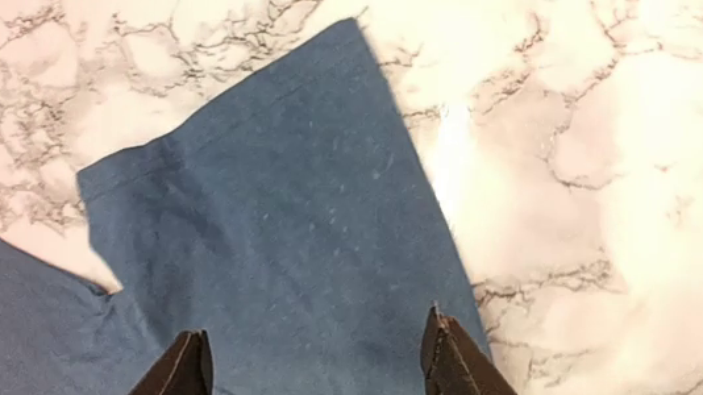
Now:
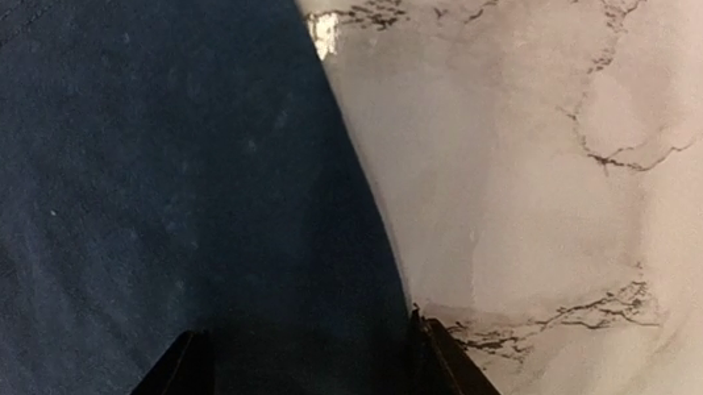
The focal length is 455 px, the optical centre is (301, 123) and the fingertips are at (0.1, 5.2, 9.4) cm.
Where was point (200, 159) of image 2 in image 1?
[350, 183]
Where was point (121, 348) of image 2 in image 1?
[296, 296]
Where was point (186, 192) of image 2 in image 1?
[342, 201]
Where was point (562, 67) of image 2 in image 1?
[538, 134]
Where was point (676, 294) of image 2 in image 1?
[634, 272]
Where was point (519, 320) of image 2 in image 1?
[524, 280]
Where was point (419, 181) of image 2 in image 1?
[460, 198]
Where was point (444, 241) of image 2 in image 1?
[476, 231]
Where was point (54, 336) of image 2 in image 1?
[253, 293]
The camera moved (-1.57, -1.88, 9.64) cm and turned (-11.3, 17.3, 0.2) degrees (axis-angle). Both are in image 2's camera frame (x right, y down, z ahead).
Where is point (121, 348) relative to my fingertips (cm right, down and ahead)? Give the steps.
In image 1: (296, 296)
Lens distortion: too large to triangulate
Depth ~ 10.4 cm
Right of the camera ~ -4.8 cm
Down from the camera ~ 6.0 cm
From the fingertips = (right, down, depth) - fingertips = (-4.8, 6.0, 10.4) - (0.1, 5.2, 9.4) = (-4.9, 0.8, 1.0) cm
Would closing now pinch that exact spot? maybe
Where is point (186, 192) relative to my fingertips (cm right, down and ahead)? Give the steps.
In image 1: (342, 201)
Lens distortion: small
Corrected for the turn = (342, 201) rotated by (11.3, -17.3, -0.2) degrees = (203, 111)
Shift in y = 111 - 192 = -81 px
Pixels from centre = 111 - 123 = -12 px
Depth = (focal length * move down - pixels from centre * move ahead) / shift = (455 * (-1.88) - (-12) * 9.64) / (-81) = (-855.4 - (-115.68)) / (-81) = -739.72 / (-81) = 9.1 cm
Right of the camera = (x - centre x) * depth / focal length = (186 - 301) * 9.1 / 455 = -2.3 cm
Down from the camera = (y - centre y) * depth / focal length = (192 - 123) * 9.1 / 455 = 1.4 cm
From the fingertips = (right, down, depth) - fingertips = (-2.3, 1.4, 9.1) - (0.1, 5.2, 9.4) = (-2.4, -3.8, -0.3) cm
Would closing now pinch that exact spot? no
